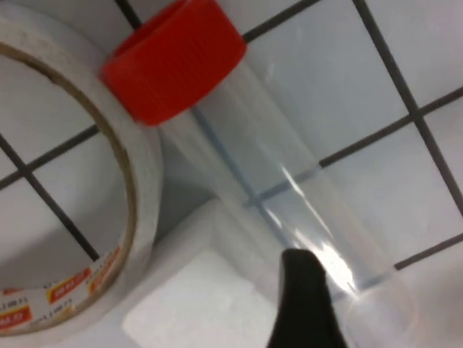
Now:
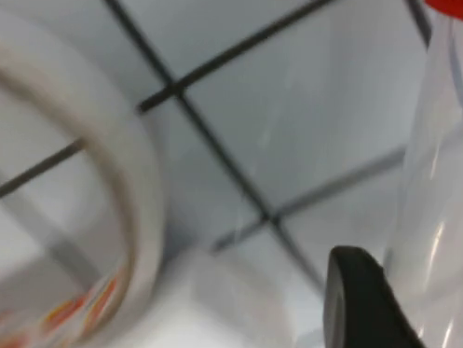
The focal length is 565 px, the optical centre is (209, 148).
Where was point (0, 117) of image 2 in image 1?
[30, 106]
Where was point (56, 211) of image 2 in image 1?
[71, 189]
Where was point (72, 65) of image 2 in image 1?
[93, 62]
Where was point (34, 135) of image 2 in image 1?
[57, 123]
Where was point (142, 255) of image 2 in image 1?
[143, 223]
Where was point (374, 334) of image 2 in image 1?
on the gripper
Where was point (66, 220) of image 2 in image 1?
[79, 198]
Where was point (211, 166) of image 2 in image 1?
[204, 154]
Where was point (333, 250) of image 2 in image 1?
on the gripper
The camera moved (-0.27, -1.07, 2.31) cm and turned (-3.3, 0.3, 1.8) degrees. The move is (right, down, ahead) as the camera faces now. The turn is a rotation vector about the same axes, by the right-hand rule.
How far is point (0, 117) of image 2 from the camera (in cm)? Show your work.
In image 1: (30, 106)
Lens distortion: small
Corrected for the turn = (30, 106) rotated by (3.3, -0.3, -1.8) degrees = (24, 79)
Parallax in y = 79 - 117 = -38 px
Pixels from centre = 79 - 148 = -69 px
Depth = (focal length * move down - pixels from centre * move ahead) / parallax = (565 * (-1.07) - (-69) * 2.31) / (-38) = (-604.55 - (-159.39)) / (-38) = -445.16 / (-38) = 11.7 cm
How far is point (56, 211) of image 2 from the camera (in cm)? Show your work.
In image 1: (71, 189)
Lens distortion: small
Corrected for the turn = (71, 189) rotated by (3.3, -0.3, -1.8) degrees = (69, 161)
Parallax in y = 161 - 211 = -50 px
Pixels from centre = 161 - 148 = 13 px
Depth = (focal length * move down - pixels from centre * move ahead) / parallax = (565 * (-1.07) - 13 * 2.31) / (-50) = (-604.55 - 30.03) / (-50) = -634.58 / (-50) = 12.7 cm
